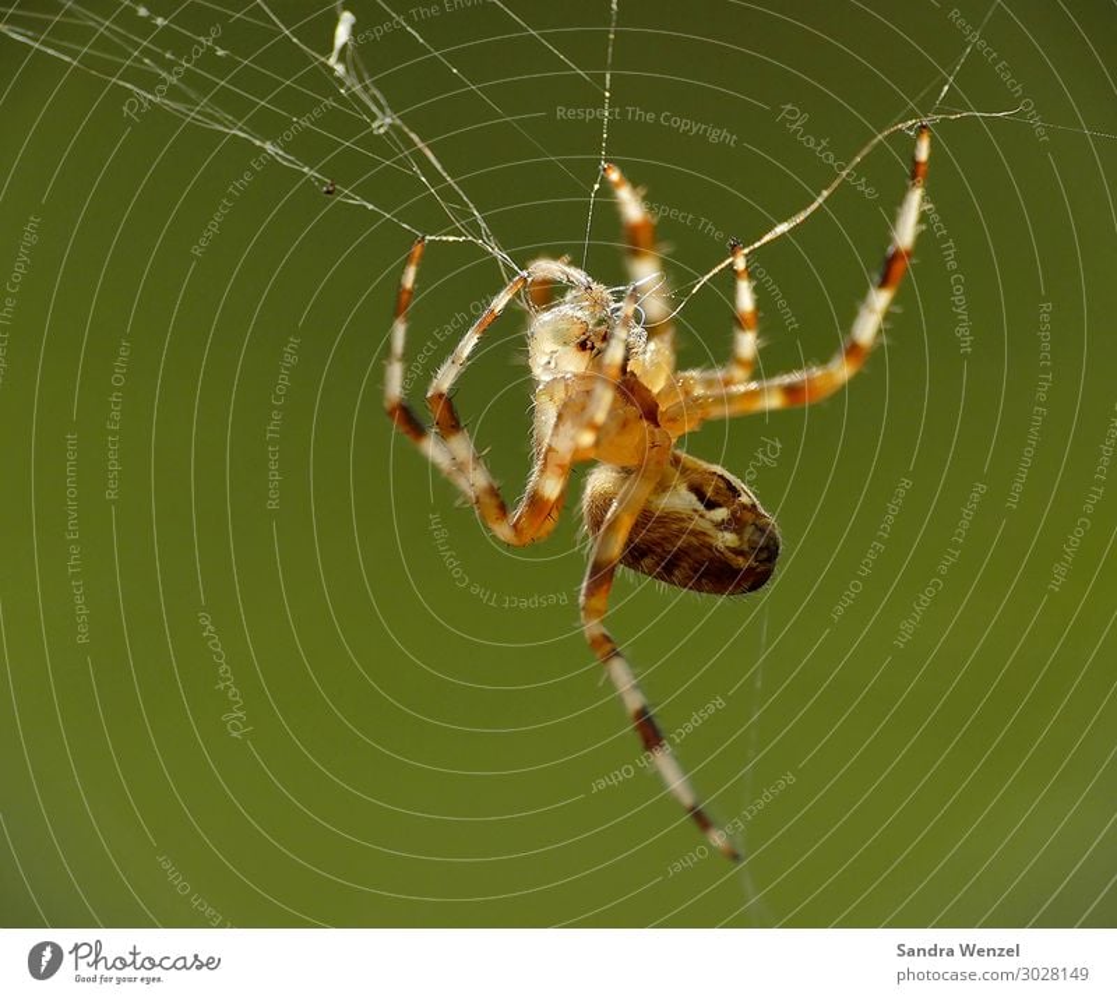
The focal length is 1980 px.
Q: The cross spider at (635, 432) width? Reply in plain English.
A: The estimated width of the cross spider at (635, 432) is 25 mm.
Q: Where along the depth axis is the cross spider at (635, 432), counting from the camera? Reply in plain English.
A: The range from the camera to the cross spider at (635, 432) is 83 mm.
